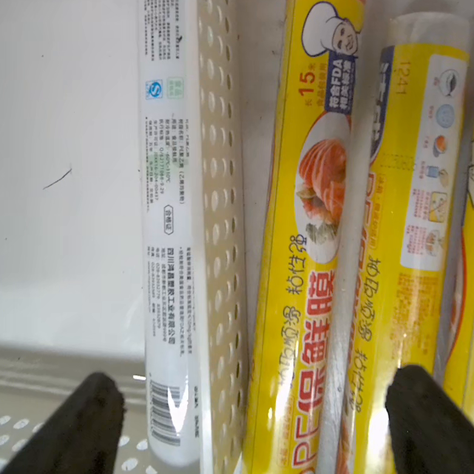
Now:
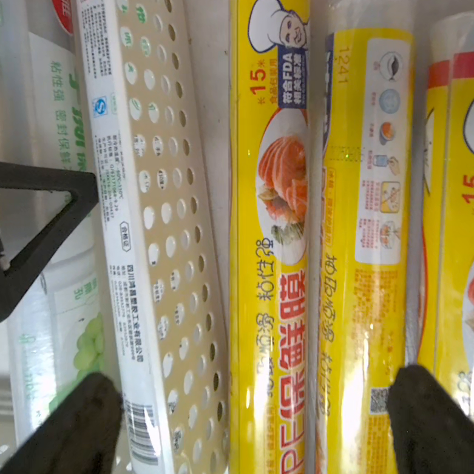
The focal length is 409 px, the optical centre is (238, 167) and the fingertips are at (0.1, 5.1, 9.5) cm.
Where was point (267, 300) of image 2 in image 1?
[295, 295]
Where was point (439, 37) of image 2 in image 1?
out of view
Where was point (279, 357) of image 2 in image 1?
[302, 351]
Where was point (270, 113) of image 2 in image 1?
[316, 115]
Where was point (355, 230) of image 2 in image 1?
[402, 236]
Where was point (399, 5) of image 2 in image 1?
[459, 26]
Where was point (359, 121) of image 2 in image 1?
[415, 132]
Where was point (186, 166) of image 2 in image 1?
[229, 158]
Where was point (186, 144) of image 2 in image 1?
[230, 136]
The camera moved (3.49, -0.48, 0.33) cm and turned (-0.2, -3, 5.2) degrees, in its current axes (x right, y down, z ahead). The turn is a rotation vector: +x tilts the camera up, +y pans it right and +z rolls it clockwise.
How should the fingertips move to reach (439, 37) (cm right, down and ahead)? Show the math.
Same point in image 1: out of view, so can't triangulate
Depth by eye ≈ 17.1 cm
Right of the camera ≈ 8.4 cm
Down from the camera ≈ -5.1 cm
Offset = (right, down, depth) − fingertips = (8.4, -5.1, 17.1) − (0.1, 5.1, 9.5) = (8.3, -10.2, 7.6) cm
Between the fingers? no
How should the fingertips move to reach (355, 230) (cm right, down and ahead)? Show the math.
Same point in image 1: (402, 236)
Lens distortion: small
Without the rotation = (402, 236) rotated by (0.2, 3, -5.2) degrees = (433, 220)
Shift in x = 433 − 355 = 78 px
Pixels from centre = 433 − 238 = 195 px
Depth = (focal length × move right − pixels from centre × move ahead) ÷ shift = (409 × 3.49 − 195 × 0.33) ÷ 78 = (1427.41 − 64.35) ÷ 78 = 1363.06 ÷ 78 = 17.5 cm
Right of the camera = (x − centre x) × depth ÷ focal length = (355 − 238) × 17.5 ÷ 409 = 5.0 cm
Down from the camera = (y − centre y) × depth ÷ focal length = (230 − 167) × 17.5 ÷ 409 = 2.7 cm
Offset = (right, down, depth) − fingertips = (5.0, 2.7, 17.5) − (0.1, 5.1, 9.5) = (4.9, -2.4, 8.0) cm
Between the fingers? no
